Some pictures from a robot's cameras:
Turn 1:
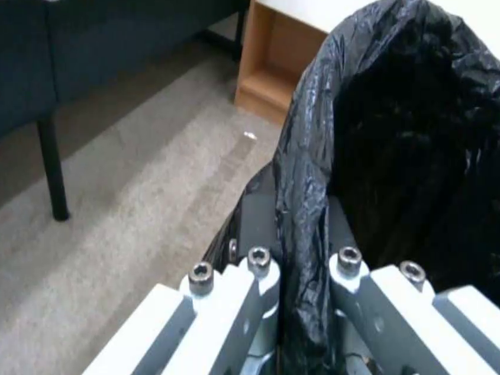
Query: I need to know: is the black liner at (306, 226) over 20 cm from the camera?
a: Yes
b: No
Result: b
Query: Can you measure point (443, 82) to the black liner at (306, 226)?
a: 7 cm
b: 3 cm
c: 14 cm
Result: c
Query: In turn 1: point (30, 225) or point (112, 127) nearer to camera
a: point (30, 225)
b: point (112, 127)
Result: a
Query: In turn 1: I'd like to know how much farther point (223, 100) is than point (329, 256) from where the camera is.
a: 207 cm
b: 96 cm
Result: b
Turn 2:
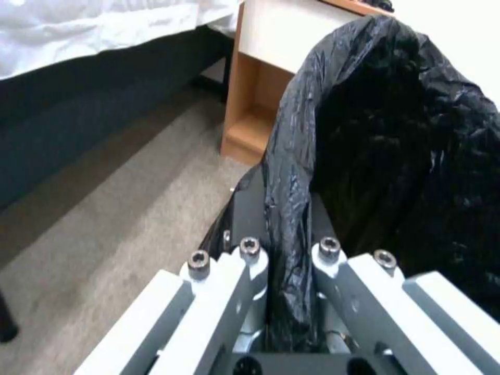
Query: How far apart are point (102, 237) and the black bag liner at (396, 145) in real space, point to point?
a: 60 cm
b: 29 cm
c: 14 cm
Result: a
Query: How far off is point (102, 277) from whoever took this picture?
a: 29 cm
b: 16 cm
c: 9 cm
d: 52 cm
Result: d
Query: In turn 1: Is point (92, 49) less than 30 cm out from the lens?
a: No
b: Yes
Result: a
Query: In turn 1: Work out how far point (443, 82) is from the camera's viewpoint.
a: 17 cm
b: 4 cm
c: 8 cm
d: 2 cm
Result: a
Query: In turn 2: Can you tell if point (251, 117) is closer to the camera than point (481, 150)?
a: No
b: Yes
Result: a
